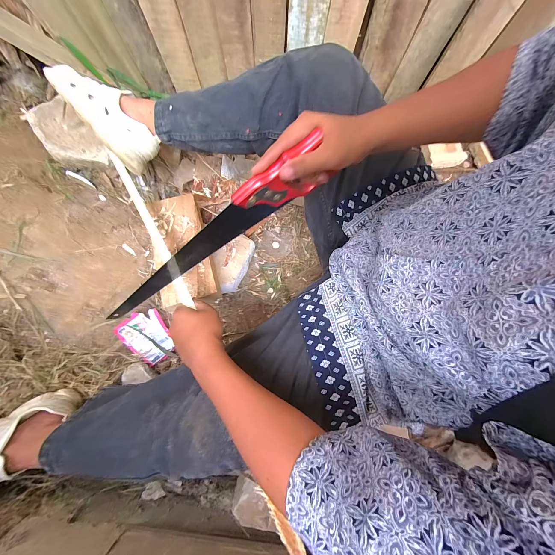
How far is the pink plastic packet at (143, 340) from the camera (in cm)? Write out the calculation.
Opposite edges: (131, 313), (159, 363)
Real size ≈ 14.4 cm
Apparent size = √((159 - 131)² + (363 - 313)²) = 57 px
Focal length ≈ 250 px
Distance from the camera = focal length · real size / apparent size = 250 · 14.4 / 57 = 63.2 cm
